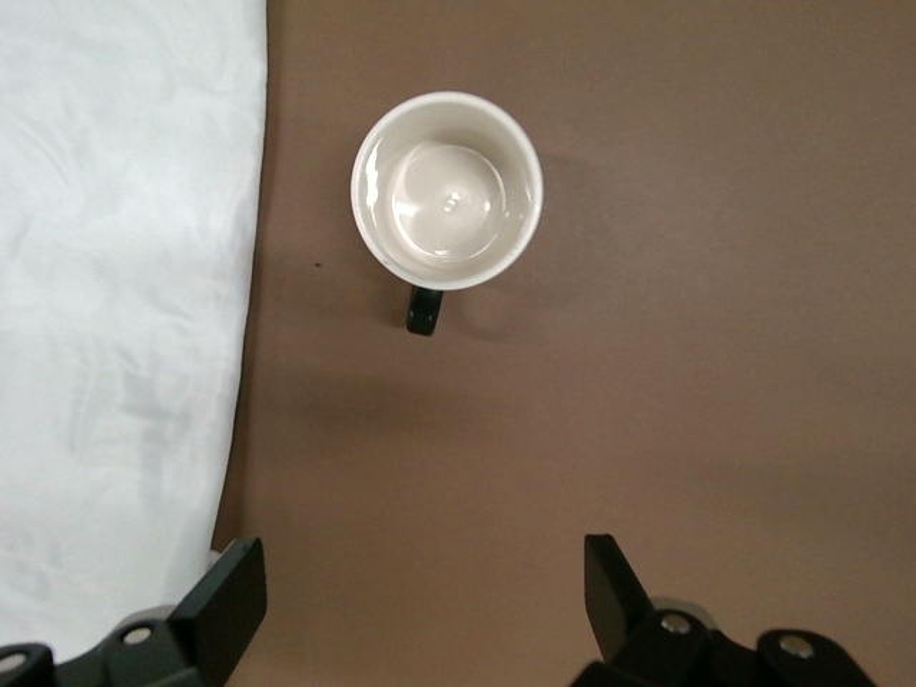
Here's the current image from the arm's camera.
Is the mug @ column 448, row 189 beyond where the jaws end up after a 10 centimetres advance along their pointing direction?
Yes.

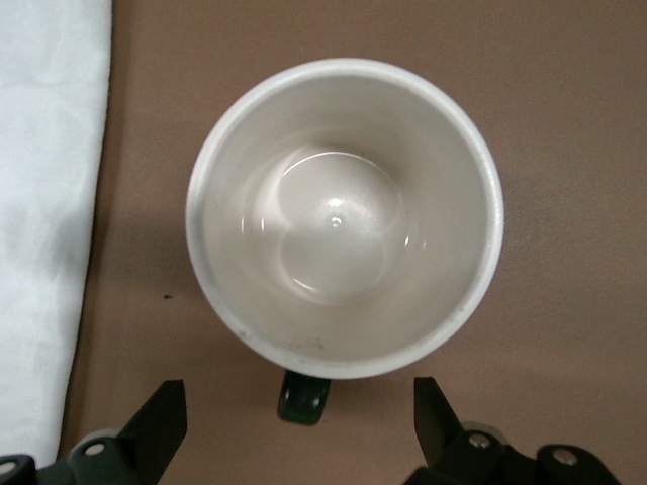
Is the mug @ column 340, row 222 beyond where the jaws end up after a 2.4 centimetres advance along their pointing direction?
Yes.

